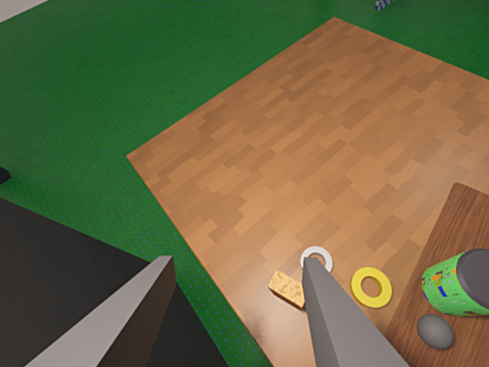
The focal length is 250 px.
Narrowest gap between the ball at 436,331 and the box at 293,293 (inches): 6 inches
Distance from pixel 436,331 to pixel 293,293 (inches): 8 inches
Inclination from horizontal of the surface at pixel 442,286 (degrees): 90°
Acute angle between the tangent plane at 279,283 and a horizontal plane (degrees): 0°
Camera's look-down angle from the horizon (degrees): 58°
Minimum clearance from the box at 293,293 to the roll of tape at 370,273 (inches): 3 inches
